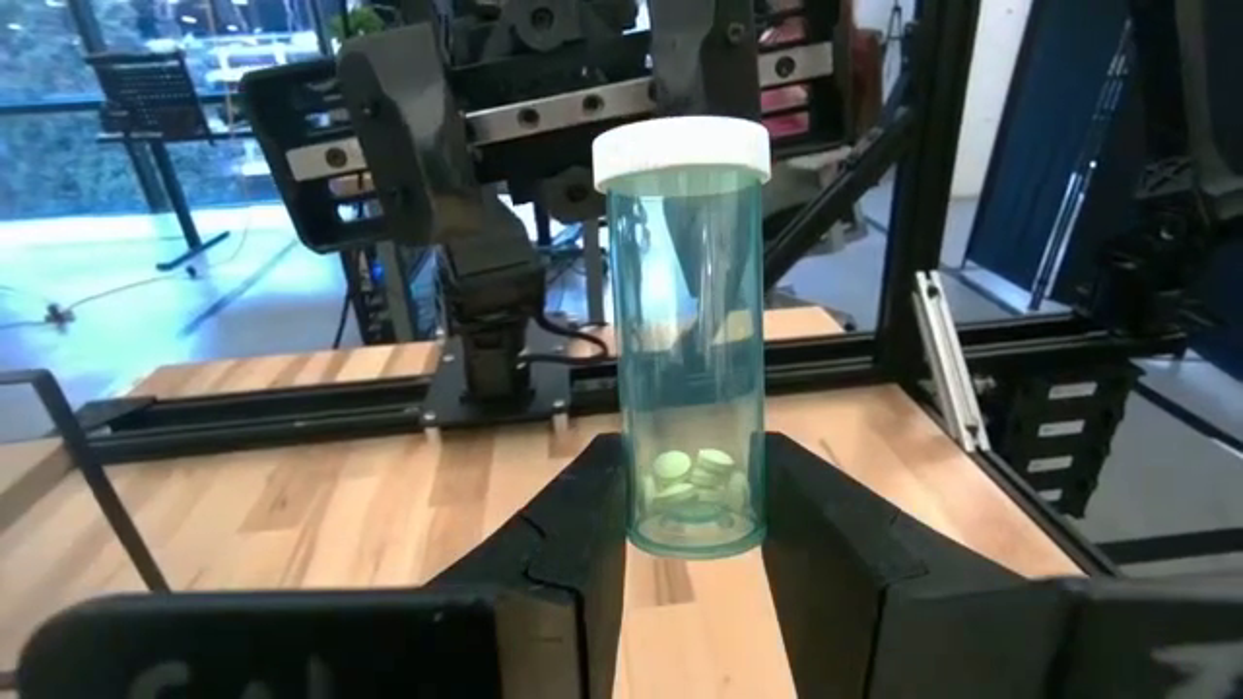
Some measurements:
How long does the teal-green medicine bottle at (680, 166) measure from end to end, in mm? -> Best guess, 66 millimeters.
